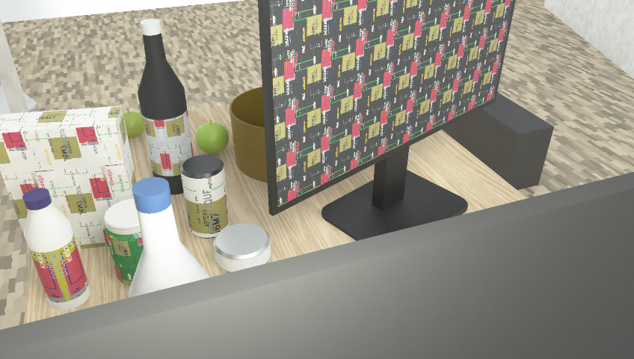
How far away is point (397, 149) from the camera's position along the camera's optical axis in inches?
33.51

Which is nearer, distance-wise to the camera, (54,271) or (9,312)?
(54,271)

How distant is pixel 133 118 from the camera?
1117 millimetres

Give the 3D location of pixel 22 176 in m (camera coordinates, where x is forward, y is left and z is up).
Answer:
(0.760, 0.415, 0.004)

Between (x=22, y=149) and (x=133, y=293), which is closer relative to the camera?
(x=133, y=293)

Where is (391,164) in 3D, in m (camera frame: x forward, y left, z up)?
(0.874, -0.121, 0.025)

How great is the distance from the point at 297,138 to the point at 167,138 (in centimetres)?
32.3

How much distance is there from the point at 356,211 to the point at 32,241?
1.597ft

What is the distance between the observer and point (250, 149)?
0.982 meters

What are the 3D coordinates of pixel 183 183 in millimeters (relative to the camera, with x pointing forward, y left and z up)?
(822, 204, -6)

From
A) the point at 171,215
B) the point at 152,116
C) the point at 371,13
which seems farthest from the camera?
the point at 152,116

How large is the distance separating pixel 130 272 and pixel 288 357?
42.5cm

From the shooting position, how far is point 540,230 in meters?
0.437

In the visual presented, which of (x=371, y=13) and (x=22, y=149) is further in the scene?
(x=22, y=149)

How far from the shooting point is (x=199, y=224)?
84.7cm

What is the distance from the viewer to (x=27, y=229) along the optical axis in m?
0.673

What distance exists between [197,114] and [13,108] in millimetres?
1012

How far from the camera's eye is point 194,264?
0.499 meters

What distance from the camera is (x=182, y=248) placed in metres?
0.488

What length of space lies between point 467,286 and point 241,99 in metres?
0.726

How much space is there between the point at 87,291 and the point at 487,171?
0.732 m

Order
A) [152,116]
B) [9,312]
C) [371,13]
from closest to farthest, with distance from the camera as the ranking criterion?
[371,13], [152,116], [9,312]

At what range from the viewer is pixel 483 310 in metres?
0.466
